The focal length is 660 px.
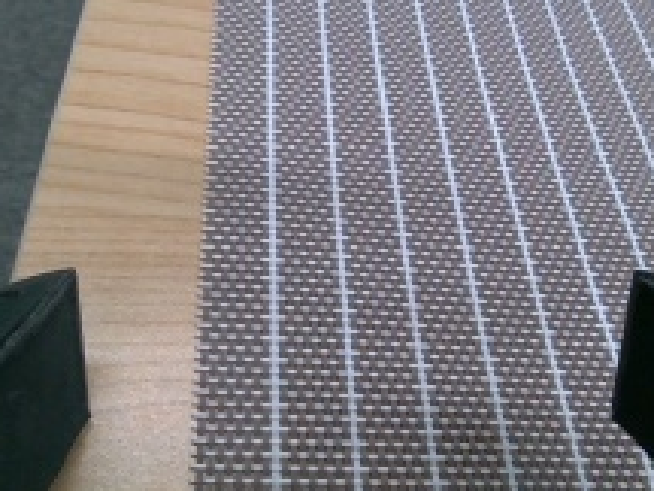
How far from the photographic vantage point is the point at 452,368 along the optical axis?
0.114 m

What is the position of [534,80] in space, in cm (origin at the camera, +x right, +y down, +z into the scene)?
(5.0, -4.0, 16.3)

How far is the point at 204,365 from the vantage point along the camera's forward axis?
10.5cm

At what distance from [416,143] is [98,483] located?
0.092 m

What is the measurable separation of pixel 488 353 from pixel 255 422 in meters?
0.044

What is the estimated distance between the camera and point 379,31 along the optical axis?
16.1cm

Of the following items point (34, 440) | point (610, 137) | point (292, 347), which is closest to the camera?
point (34, 440)

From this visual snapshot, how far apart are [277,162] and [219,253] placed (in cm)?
2.5

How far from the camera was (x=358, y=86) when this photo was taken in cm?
14.9

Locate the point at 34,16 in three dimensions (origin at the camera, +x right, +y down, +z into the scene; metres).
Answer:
(-0.464, -0.362, 1.027)

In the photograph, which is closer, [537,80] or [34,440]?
[34,440]

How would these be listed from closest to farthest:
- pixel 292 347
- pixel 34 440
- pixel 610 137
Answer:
pixel 34 440
pixel 292 347
pixel 610 137

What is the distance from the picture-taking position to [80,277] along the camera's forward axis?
0.360ft

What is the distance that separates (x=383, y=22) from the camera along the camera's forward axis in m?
0.164

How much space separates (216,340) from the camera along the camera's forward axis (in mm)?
108

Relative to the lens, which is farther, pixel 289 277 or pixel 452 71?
pixel 452 71

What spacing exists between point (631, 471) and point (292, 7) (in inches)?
4.80

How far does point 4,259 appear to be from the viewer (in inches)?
30.61

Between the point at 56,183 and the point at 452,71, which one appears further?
the point at 452,71

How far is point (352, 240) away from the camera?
0.125 m

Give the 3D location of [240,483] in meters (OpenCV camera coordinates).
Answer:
(-0.013, 0.035, 0.096)
